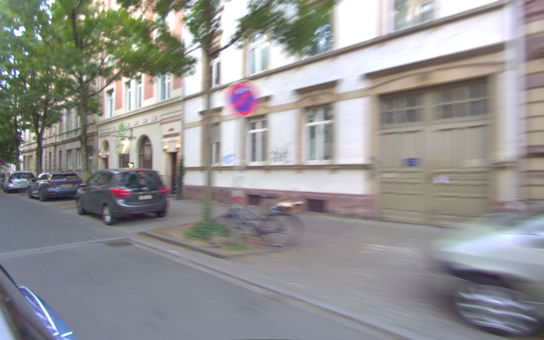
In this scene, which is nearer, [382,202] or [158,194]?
[382,202]

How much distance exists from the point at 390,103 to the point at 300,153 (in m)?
3.26

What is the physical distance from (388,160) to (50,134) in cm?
3574

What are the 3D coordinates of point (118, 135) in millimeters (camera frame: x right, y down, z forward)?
(-10073, -2215, 19025)

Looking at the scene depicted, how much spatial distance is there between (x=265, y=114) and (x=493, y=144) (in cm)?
679

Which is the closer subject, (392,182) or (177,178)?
(392,182)

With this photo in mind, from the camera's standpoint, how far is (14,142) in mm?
23480

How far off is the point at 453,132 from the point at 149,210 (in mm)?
8278

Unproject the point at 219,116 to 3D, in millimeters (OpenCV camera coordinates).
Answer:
(-2089, -2175, 12142)

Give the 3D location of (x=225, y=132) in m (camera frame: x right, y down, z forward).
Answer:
(-1.77, -1.48, 11.81)

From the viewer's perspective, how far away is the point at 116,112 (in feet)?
63.5

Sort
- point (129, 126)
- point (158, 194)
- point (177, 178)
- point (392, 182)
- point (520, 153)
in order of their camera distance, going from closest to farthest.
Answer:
point (520, 153) < point (392, 182) < point (158, 194) < point (177, 178) < point (129, 126)

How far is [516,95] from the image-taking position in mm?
5782

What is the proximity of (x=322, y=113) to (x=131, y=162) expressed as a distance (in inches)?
528

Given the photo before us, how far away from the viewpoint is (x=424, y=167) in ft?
23.4

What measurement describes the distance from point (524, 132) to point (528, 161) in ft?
1.88

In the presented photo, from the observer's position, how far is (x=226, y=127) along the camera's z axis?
11784mm

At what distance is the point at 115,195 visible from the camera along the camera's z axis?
7720 millimetres

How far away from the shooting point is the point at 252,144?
11505 mm

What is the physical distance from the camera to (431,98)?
707 cm

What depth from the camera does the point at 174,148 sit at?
47.4 feet

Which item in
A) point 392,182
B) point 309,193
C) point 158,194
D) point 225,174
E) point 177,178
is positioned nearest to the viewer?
point 392,182

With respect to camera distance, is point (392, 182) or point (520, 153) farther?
point (392, 182)
